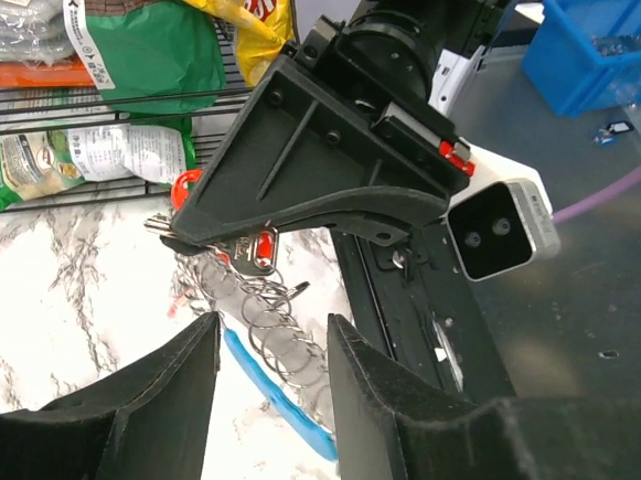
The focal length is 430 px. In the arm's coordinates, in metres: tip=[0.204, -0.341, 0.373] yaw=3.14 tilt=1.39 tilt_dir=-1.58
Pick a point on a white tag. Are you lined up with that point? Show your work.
White tag: at (95, 60)
Where the gripper would land if lowered straight down: (282, 451)
Error right in the picture ≈ -0.180 m
Error up in the picture ≈ 0.321 m
Picture right, in the arm's axes = (cos(yaw), sin(yaw)) = (cos(3.14), sin(3.14)) = (-1.000, 0.002)
Picture up, in the arm's axes = (-sin(yaw), cos(yaw)) = (-0.002, -1.000)
Move = error right × picture right + error up × picture up = -0.180 × (-1.000, 0.002) + 0.321 × (-0.002, -1.000) = (0.179, -0.321) m
New position = tip + move = (0.204, -0.341) + (0.179, -0.321) = (0.383, -0.662) m
Length of the move = √(0.179² + (-0.321)²) = 0.368 m
Lined up (within 0.02 m)? 0.368 ≥ 0.02, so no
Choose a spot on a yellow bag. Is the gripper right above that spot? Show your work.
Yellow bag: at (255, 52)
Where the gripper would land if lowered straight down: (282, 451)
Error right in the picture ≈ -0.030 m
Error up in the picture ≈ 0.372 m
Picture right, in the arm's axes = (cos(yaw), sin(yaw)) = (cos(3.14), sin(3.14)) = (-1.000, 0.002)
Picture up, in the arm's axes = (-sin(yaw), cos(yaw)) = (-0.002, -1.000)
Move = error right × picture right + error up × picture up = -0.030 × (-1.000, 0.002) + 0.372 × (-0.002, -1.000) = (0.029, -0.372) m
New position = tip + move = (0.204, -0.341) + (0.029, -0.372) = (0.233, -0.713) m
Length of the move = √(0.029² + (-0.372)²) = 0.373 m
Lined up (within 0.02 m)? 0.373 ≥ 0.02, so no
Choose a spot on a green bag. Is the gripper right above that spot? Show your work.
Green bag: at (141, 49)
Where the gripper would land if lowered straight down: (282, 451)
Error right in the picture ≈ -0.134 m
Error up in the picture ≈ 0.325 m
Picture right, in the arm's axes = (cos(yaw), sin(yaw)) = (cos(3.14), sin(3.14)) = (-1.000, 0.002)
Picture up, in the arm's axes = (-sin(yaw), cos(yaw)) = (-0.002, -1.000)
Move = error right × picture right + error up × picture up = -0.134 × (-1.000, 0.002) + 0.325 × (-0.002, -1.000) = (0.133, -0.325) m
New position = tip + move = (0.204, -0.341) + (0.133, -0.325) = (0.337, -0.666) m
Length of the move = √(0.133² + (-0.325)²) = 0.351 m
Lined up (within 0.02 m)? 0.351 ≥ 0.02, so no
